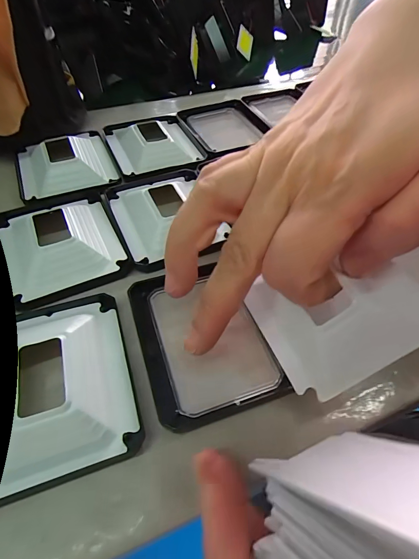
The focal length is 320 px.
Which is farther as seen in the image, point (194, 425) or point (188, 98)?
point (188, 98)

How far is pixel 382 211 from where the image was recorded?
11.8cm

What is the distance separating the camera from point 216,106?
0.311 metres

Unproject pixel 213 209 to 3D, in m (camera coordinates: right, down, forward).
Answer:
(0.002, -0.028, 0.130)

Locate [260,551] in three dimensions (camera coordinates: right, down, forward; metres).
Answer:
(0.013, 0.070, 0.083)

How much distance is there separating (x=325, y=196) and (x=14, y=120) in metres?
0.231

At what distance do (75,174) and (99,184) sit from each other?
1.7cm

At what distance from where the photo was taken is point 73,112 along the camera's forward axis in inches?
11.04

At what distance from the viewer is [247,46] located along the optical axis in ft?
1.427

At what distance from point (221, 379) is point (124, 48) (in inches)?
15.28

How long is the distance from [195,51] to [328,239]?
0.332 m

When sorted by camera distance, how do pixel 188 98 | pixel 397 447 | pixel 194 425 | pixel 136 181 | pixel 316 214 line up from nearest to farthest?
pixel 397 447, pixel 316 214, pixel 194 425, pixel 136 181, pixel 188 98

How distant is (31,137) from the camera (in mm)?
258

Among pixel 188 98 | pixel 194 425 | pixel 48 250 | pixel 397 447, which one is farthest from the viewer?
pixel 188 98

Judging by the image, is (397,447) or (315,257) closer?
(397,447)

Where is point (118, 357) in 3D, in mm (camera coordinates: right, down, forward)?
(-42, 36, 150)

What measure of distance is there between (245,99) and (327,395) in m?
0.298

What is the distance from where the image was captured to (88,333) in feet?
0.497

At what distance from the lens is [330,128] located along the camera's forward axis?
119mm

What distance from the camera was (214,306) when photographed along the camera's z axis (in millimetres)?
136

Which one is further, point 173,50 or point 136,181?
point 173,50

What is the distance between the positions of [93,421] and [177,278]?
6.6cm

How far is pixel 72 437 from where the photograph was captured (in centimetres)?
12.6
